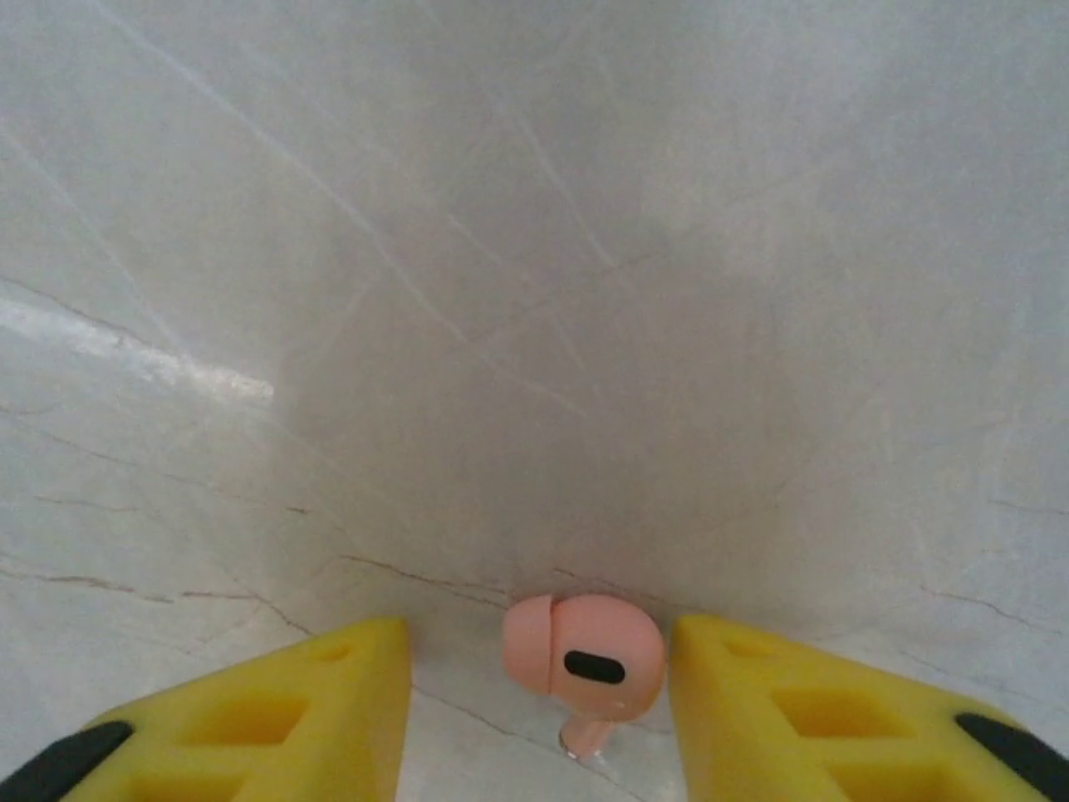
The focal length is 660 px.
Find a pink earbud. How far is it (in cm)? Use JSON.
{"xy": [585, 655], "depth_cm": 8.2}
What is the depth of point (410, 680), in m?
0.094
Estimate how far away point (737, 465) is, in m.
0.079
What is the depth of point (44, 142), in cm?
6.2
